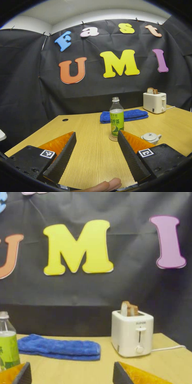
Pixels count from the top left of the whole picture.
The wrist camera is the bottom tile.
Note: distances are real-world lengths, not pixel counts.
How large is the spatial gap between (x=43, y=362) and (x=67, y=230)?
72.3 cm

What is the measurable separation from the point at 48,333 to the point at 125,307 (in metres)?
0.434

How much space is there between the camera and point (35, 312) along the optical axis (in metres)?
0.813

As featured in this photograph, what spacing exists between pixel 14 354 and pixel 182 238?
2.811 ft

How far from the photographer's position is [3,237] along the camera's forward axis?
87.8 centimetres

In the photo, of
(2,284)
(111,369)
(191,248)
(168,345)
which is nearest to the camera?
(111,369)

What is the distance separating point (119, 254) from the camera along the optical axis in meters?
0.774

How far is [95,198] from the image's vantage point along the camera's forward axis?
81.9 centimetres

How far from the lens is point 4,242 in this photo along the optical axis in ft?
2.859

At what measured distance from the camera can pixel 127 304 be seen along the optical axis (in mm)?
642

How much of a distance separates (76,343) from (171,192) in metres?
1.012

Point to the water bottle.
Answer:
(5, 348)

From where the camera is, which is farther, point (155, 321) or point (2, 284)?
point (2, 284)

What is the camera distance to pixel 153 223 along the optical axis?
72.6 cm

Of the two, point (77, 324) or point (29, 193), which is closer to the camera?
point (77, 324)

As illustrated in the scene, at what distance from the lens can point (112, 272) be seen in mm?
777

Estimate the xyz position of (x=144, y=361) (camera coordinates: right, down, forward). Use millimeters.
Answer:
(177, 284, 503)

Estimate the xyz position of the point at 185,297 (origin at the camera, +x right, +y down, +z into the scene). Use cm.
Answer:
(42.8, 5.0, 70.5)
